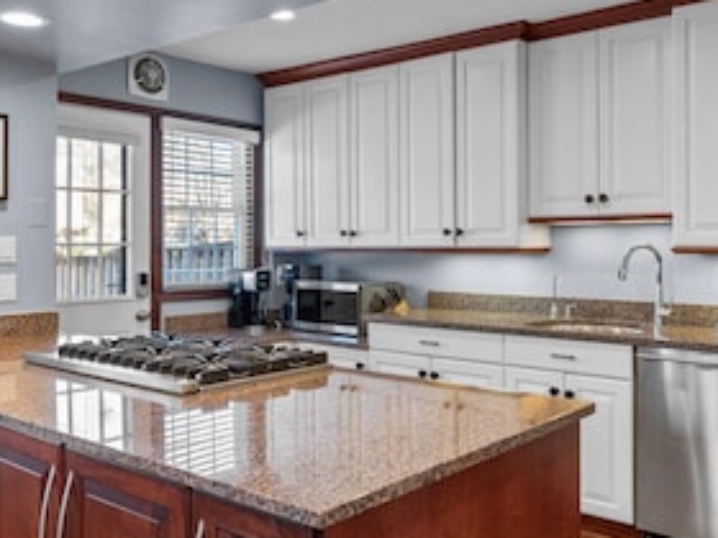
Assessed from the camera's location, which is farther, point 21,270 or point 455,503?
point 21,270

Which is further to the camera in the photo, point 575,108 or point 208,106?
point 208,106

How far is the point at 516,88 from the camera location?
3.86 metres

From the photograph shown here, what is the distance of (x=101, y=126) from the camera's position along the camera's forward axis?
412 cm

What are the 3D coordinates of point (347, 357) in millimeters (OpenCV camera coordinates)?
(-63, 486, 4329)

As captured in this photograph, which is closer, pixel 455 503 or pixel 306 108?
pixel 455 503

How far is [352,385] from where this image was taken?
217 centimetres

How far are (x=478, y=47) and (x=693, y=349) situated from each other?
6.16ft

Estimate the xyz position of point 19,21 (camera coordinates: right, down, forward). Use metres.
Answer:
(-1.20, -0.88, 2.71)

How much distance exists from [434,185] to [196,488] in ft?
9.98

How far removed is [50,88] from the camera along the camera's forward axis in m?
3.37

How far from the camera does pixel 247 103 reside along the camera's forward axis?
16.2 ft

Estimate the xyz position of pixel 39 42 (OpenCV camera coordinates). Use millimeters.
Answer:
(-1252, -894, 3011)

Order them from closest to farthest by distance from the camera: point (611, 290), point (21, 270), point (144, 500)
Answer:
point (144, 500)
point (21, 270)
point (611, 290)

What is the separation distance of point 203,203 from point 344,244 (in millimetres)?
910

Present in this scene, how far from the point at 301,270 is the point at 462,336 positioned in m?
1.49

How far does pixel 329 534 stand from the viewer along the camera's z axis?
3.94 ft

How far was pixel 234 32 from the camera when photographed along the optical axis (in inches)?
158

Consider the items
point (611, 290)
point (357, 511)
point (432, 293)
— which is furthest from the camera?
point (432, 293)

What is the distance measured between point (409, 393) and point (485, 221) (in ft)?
6.82

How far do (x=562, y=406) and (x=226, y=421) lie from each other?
788 mm

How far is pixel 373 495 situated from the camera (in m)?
1.22

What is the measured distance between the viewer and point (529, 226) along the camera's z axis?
3.97m
